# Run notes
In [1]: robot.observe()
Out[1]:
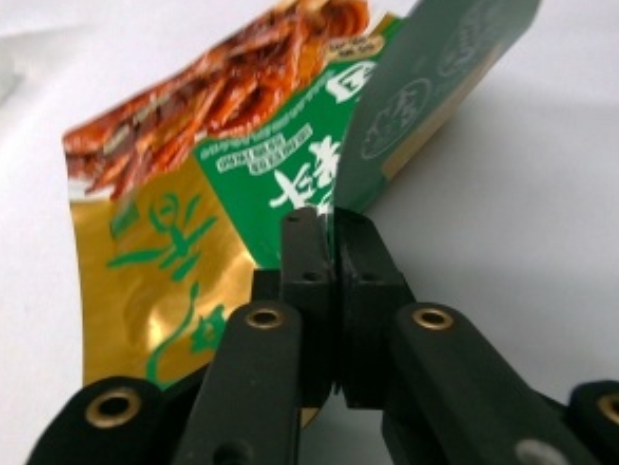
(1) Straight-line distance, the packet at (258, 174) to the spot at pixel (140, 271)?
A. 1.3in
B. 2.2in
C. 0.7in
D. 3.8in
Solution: B
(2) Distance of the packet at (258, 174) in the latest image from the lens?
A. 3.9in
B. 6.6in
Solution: B
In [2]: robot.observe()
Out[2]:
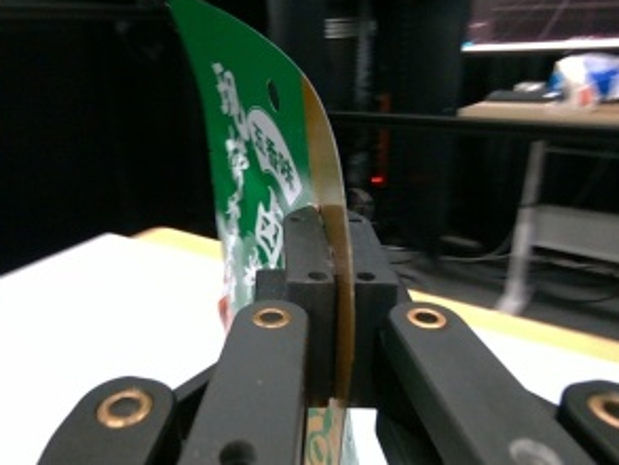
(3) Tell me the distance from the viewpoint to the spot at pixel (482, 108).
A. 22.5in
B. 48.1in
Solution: B
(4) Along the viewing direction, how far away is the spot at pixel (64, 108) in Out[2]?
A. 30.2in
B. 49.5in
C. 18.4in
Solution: B
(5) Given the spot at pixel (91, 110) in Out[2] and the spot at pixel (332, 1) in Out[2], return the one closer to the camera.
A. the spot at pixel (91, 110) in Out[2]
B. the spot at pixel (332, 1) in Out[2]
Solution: A
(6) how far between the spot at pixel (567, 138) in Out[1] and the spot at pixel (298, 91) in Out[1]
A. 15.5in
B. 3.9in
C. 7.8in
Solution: B
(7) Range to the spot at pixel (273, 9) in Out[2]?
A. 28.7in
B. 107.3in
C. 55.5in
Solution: C
